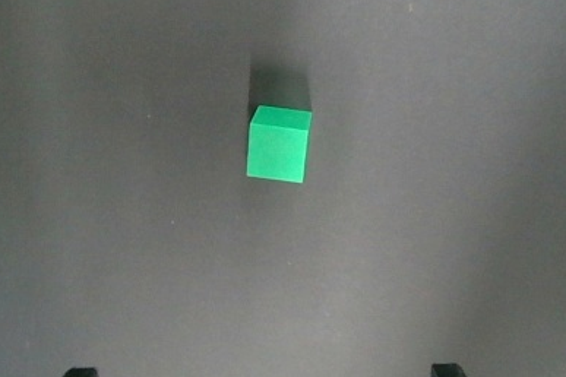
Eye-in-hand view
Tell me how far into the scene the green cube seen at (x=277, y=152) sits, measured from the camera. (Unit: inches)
Estimated at 13.7in.

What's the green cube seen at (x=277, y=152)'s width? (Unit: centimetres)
Around 3.6cm across.

